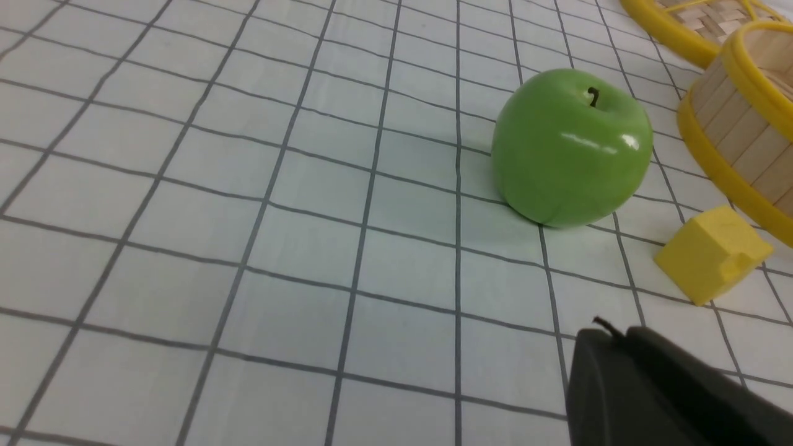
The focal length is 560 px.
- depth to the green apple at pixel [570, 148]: 26 centimeters
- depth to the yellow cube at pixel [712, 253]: 29 centimeters
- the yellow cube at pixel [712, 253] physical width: 5 centimeters
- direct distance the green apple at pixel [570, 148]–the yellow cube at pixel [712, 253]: 10 centimeters
